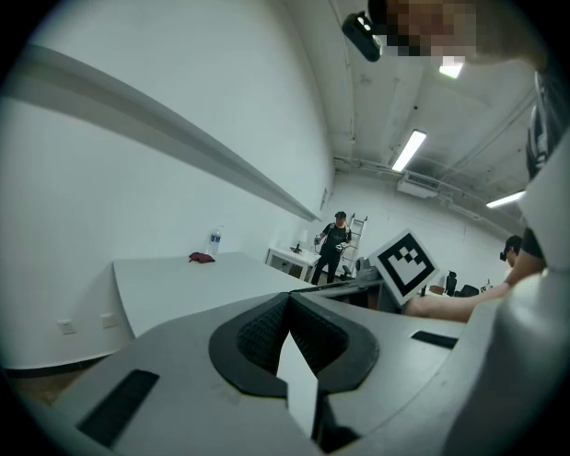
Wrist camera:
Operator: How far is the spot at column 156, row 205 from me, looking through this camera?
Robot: 0.5m.
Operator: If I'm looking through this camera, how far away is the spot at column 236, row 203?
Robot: 1.0m.
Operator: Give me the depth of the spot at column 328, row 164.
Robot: 2.5m.
